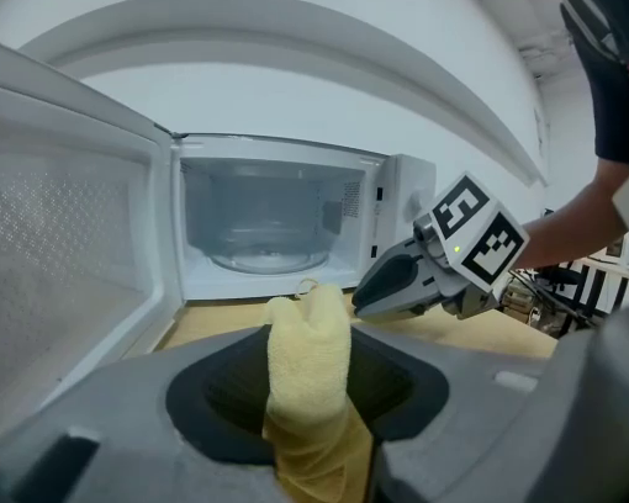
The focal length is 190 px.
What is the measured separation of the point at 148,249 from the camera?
165 millimetres

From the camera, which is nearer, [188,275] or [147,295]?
[147,295]

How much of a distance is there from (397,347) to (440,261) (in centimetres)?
13.6

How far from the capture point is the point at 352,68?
483mm

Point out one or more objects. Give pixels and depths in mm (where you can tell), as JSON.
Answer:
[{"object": "glass turntable plate", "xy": [269, 254]}, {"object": "cloth", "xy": [310, 354], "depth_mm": 96}]

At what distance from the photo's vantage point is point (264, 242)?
0.487 meters

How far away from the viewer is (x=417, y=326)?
266 millimetres

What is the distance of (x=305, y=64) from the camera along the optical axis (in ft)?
1.430

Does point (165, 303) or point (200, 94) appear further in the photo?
point (200, 94)

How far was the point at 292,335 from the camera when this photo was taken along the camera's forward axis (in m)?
0.098

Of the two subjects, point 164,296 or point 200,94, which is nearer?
point 164,296

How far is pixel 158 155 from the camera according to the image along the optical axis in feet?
0.504

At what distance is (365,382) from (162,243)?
243 millimetres

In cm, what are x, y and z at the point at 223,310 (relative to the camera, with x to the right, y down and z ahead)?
(-14.1, 9.4, 27.0)

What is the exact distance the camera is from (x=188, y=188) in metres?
0.254

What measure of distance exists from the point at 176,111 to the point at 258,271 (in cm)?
52.7

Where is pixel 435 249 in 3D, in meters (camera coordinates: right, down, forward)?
(0.129, 0.000, 0.180)

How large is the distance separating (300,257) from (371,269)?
184mm
